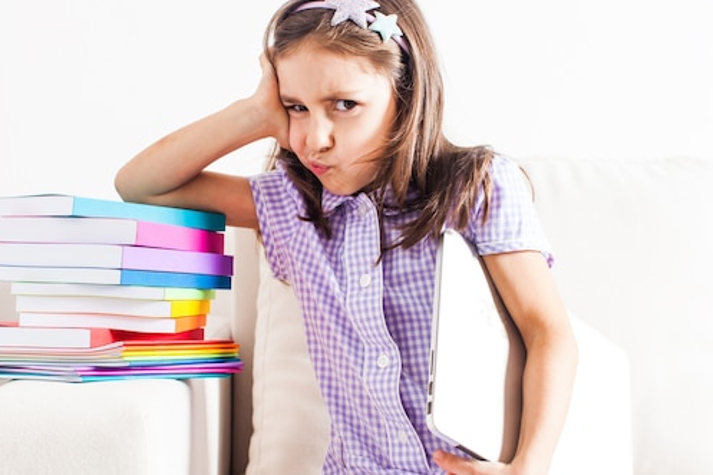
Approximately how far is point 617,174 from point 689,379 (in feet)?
1.03

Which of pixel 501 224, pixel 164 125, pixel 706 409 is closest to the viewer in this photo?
pixel 501 224

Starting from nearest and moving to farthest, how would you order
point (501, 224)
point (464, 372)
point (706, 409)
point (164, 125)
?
point (464, 372), point (501, 224), point (706, 409), point (164, 125)

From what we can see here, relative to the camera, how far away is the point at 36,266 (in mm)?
1141

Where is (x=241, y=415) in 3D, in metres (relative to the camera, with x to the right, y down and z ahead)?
(-0.18, 0.27, 1.53)

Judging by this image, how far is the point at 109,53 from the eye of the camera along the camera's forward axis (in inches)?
65.6

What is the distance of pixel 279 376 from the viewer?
1.41 m

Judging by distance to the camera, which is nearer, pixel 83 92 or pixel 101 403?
pixel 101 403

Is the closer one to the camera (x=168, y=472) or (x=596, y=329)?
(x=168, y=472)

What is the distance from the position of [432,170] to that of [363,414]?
0.30 meters

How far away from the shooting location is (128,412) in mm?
966

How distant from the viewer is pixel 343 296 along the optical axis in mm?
1183

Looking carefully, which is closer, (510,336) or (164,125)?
(510,336)

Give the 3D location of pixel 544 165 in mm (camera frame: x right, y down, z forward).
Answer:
(280, -107, 1482)

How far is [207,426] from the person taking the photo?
49.7 inches

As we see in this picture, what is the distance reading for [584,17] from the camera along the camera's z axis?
1671mm

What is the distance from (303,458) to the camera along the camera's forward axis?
136 centimetres

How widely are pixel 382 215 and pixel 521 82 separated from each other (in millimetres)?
598

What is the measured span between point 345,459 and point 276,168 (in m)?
0.38

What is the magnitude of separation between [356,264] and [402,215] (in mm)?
79

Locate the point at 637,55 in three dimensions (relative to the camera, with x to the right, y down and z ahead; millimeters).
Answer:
(473, -307, 1672)

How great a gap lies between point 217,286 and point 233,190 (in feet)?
0.41

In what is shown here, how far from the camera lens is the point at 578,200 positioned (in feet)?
4.72
